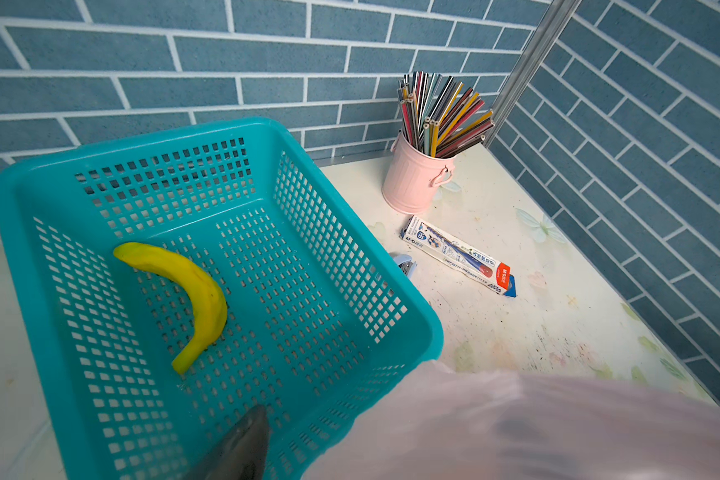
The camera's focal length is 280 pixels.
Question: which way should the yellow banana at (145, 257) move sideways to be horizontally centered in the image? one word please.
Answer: Right.

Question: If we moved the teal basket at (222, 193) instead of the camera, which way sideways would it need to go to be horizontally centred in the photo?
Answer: Right.

